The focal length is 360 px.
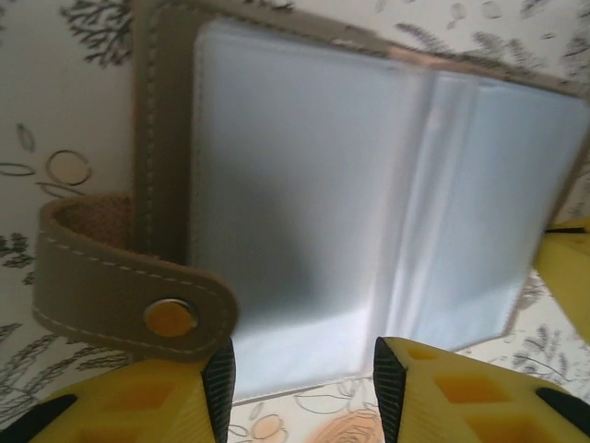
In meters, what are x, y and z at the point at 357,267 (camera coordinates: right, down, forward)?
(0.016, 0.012, 0.099)

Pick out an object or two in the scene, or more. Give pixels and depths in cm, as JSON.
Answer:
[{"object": "brass-coloured snap", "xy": [171, 318], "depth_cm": 6.4}, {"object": "closure strap", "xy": [112, 286], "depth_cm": 6.0}]

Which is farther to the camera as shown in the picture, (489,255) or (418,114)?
(489,255)

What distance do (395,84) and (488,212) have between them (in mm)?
57

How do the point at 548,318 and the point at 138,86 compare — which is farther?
the point at 548,318

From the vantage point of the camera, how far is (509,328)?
0.556ft

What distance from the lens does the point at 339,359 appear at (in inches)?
4.30

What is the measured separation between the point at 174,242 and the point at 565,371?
0.250m

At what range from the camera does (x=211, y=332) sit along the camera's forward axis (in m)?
0.067

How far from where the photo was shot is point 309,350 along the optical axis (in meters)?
0.102

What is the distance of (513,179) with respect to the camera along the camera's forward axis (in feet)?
0.390

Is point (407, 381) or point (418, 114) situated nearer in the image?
point (407, 381)

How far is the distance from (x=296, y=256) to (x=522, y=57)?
0.326 ft

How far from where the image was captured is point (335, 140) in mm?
83

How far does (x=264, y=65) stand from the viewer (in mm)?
78

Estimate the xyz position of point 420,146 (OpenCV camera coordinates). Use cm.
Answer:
(3.3, -2.0, 9.5)

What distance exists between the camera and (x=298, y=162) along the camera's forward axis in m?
0.081
